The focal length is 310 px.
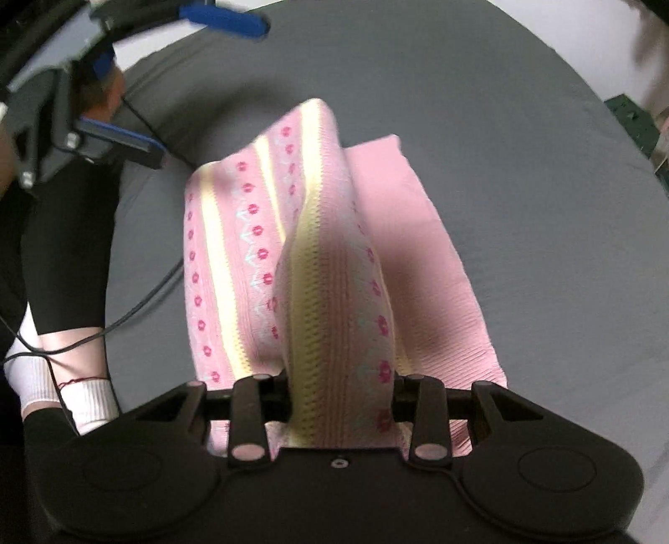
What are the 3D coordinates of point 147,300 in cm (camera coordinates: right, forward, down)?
(-15.3, 21.5, 0.9)

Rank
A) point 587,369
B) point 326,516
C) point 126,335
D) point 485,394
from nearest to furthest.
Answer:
1. point 326,516
2. point 485,394
3. point 587,369
4. point 126,335

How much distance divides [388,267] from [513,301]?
0.088m

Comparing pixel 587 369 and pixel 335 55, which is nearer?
pixel 587 369

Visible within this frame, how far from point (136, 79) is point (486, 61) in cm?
51.9

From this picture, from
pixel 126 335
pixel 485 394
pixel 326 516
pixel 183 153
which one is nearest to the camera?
pixel 326 516

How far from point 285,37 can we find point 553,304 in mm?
430

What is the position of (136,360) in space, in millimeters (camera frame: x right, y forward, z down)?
(-159, 203, 56)

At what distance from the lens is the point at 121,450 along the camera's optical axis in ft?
0.158

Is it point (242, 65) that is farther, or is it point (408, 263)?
point (242, 65)

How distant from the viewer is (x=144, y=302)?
0.214m

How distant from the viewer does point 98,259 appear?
0.775ft

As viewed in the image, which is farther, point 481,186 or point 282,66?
point 282,66

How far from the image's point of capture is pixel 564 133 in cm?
21.9

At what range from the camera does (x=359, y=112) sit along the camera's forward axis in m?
0.246

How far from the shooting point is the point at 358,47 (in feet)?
0.927

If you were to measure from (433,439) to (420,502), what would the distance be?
2.1cm

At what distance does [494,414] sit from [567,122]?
1.050 feet

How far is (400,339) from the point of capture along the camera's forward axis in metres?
0.181

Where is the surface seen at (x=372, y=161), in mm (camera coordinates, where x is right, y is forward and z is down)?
(25, 220, -96)

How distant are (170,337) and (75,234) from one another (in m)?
0.177

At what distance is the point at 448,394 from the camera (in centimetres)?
8.9

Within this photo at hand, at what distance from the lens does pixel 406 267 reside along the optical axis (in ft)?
0.632
